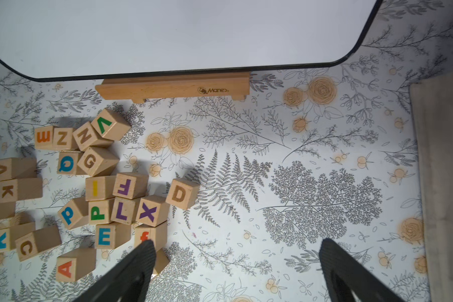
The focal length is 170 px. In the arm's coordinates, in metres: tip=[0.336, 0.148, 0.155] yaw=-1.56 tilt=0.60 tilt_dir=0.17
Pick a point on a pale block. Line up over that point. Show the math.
Pale block: pixel (131, 183)
Spot straight below the gripper: (247, 205)
Error right in the image ≈ -0.154 m
Error up in the image ≈ 0.028 m
Image right, in the arm's axes = (cos(yaw), sin(yaw)) = (cos(-1.56), sin(-1.56)) = (0.011, -1.000)
Image up, in the arm's axes = (-sin(yaw), cos(yaw)) = (1.000, 0.011)
Move = error right × image right + error up × image up = -0.154 × (0.011, -1.000) + 0.028 × (1.000, 0.011) = (0.026, 0.154) m
Target = tip + move = (0.336, 0.148) + (0.026, 0.154) = (0.362, 0.302) m
Length of the move = √(0.026² + 0.154²) = 0.156 m
Already lined up (within 0.02 m)? 0.156 ≥ 0.02, so no
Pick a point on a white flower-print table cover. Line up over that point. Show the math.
White flower-print table cover: pixel (302, 162)
Spot straight below the gripper: (247, 205)
Error right in the image ≈ 0.077 m
Error up in the image ≈ 0.055 m
Image right, in the arm's axes = (cos(yaw), sin(yaw)) = (cos(-1.56), sin(-1.56)) = (0.011, -1.000)
Image up, in the arm's axes = (-sin(yaw), cos(yaw)) = (1.000, 0.011)
Move = error right × image right + error up × image up = 0.077 × (0.011, -1.000) + 0.055 × (1.000, 0.011) = (0.056, -0.076) m
Target = tip + move = (0.336, 0.148) + (0.056, -0.076) = (0.392, 0.072) m
Length of the move = √(0.056² + (-0.076)²) = 0.094 m
Already lined up (within 0.02 m)? 0.094 ≥ 0.02, so no
